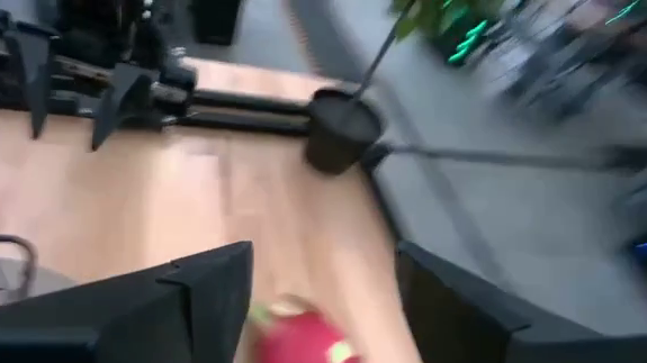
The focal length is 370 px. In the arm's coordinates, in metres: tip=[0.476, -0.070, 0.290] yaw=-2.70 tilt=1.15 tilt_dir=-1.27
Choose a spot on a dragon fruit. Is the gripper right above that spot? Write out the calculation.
Dragon fruit: at (296, 354)
Spot straight below the gripper: below the picture
Gap right in the picture ≈ 0.065 m
Gap up in the picture ≈ 0.069 m
Picture right, in the arm's axes = (cos(yaw), sin(yaw)) = (cos(-2.70), sin(-2.70)) = (-0.904, -0.427)
Picture up, in the arm's axes = (-sin(yaw), cos(yaw)) = (0.427, -0.904)
Move = gap right · picture right + gap up · picture up = 0.065 · (-0.904, -0.427) + 0.069 · (0.427, -0.904) = (-0.029, -0.090) m
Target = tip + move = (0.476, -0.070) + (-0.029, -0.090) = (0.447, -0.160) m
Distance to move = √((-0.029)² + (-0.090)²) = 0.095 m
Lined up (within 0.02 m)? 0.095 ≥ 0.02, so no
